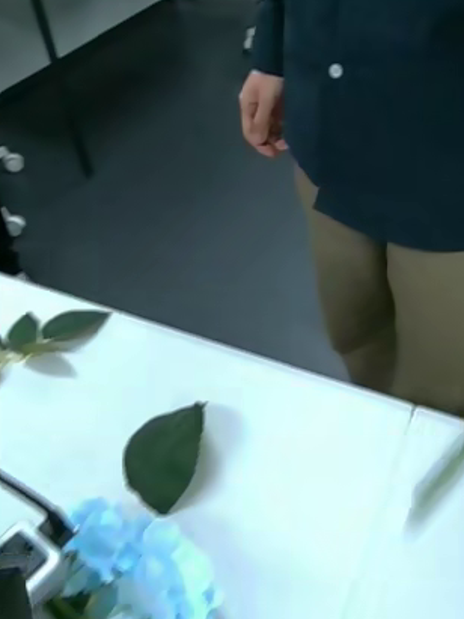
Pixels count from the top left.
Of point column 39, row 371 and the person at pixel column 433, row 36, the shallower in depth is the person at pixel column 433, row 36.
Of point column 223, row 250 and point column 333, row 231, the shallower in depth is point column 333, row 231.
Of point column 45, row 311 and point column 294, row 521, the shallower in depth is point column 294, row 521.
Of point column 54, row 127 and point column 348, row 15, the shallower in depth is point column 348, row 15.
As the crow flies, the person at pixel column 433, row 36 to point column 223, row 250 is 143 cm.
